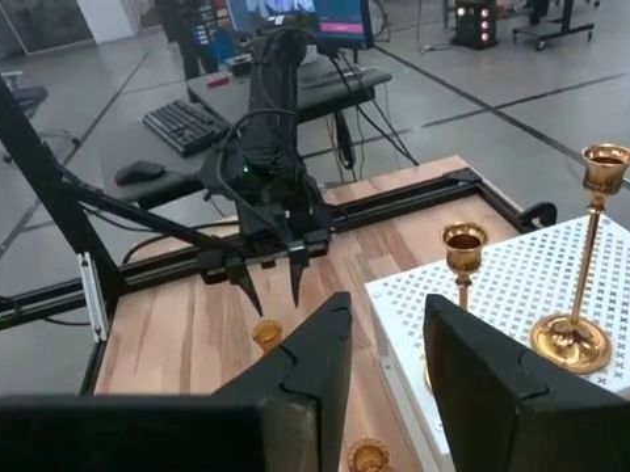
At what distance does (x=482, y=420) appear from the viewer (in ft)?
0.22

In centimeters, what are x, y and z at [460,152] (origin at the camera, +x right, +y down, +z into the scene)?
(100.6, -57.6, 286.7)

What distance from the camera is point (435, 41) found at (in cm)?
521.4

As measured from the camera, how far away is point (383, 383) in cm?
54.8

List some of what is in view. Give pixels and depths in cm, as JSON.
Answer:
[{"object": "box", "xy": [525, 278], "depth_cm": 45.5}]

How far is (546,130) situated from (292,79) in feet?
9.14

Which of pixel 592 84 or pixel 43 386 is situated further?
pixel 592 84

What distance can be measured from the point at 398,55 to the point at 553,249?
5.13 metres

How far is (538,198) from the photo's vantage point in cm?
227.2

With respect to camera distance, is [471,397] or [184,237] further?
[184,237]

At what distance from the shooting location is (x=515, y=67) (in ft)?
13.02

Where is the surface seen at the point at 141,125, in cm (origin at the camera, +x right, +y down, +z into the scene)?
(-57.5, -36.9, 146.5)

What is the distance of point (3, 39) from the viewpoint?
546.5 cm

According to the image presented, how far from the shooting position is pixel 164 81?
4.99 m

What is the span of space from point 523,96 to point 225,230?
3.34 meters

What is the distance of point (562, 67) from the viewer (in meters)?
3.75

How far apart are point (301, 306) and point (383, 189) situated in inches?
14.37

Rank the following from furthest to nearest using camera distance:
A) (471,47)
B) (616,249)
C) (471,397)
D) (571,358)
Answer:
(471,47) → (616,249) → (571,358) → (471,397)
